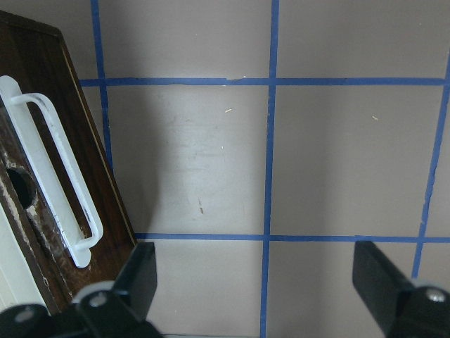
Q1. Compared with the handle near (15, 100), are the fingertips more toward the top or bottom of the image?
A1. The fingertips are closer to the bottom edge than the handle near (15, 100).

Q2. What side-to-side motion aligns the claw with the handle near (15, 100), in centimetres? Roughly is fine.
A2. Best guess: 21 centimetres left.

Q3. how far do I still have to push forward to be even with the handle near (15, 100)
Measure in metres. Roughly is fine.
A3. Approximately 0.16 metres.

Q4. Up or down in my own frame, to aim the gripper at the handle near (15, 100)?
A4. It's up in the gripper's frame.

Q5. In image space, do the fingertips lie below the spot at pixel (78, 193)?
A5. Yes.

